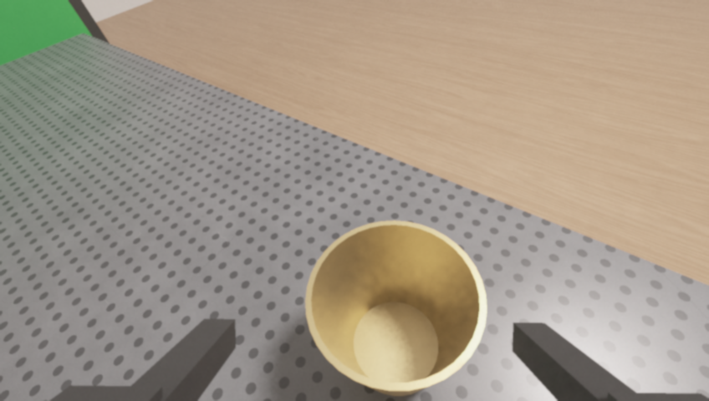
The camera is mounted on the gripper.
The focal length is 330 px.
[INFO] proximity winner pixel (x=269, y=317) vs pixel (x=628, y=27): Pixel (x=269, y=317).
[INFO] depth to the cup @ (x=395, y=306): 240 mm.
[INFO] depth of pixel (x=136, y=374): 231 mm.
